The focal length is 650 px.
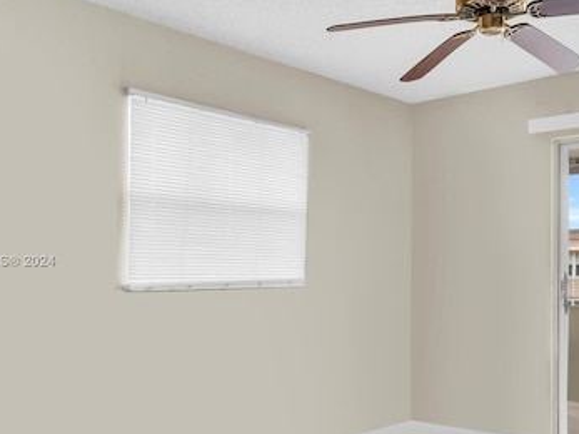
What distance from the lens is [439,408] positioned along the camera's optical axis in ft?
15.9

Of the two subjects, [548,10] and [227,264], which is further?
[227,264]

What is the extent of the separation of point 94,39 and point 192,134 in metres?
0.68

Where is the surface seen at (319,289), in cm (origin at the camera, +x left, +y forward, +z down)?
(-21, 446, 50)

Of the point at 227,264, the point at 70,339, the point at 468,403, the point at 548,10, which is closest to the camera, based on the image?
the point at 548,10

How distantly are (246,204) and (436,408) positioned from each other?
2.24 m

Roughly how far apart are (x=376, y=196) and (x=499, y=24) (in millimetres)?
2418

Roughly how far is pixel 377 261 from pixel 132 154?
6.85 ft

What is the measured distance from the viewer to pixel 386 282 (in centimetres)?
495

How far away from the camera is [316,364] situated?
173 inches

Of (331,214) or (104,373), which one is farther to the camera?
(331,214)

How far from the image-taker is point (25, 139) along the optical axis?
10.6ft

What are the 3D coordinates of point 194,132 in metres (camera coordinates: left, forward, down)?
(0.52, 3.81, -0.47)

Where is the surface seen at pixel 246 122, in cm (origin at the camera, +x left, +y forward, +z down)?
(25, 406, -56)

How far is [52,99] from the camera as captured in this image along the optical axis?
3.34 m

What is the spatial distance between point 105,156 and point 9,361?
43.1 inches

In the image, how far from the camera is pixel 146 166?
3612 millimetres

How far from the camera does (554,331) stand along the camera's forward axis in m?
4.27

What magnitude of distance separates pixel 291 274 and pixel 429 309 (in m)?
1.34

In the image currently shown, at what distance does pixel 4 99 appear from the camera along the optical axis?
3191 millimetres

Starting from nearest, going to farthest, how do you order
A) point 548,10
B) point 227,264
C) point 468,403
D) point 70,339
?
1. point 548,10
2. point 70,339
3. point 227,264
4. point 468,403

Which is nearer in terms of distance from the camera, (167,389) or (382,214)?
(167,389)

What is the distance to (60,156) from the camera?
3.35 m
